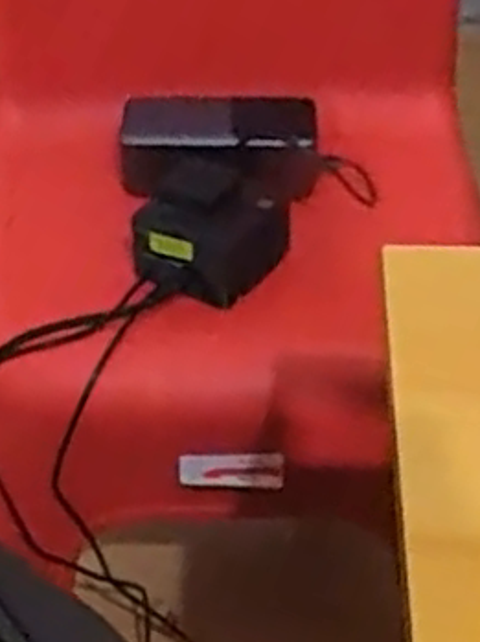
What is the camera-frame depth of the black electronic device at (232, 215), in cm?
71.7
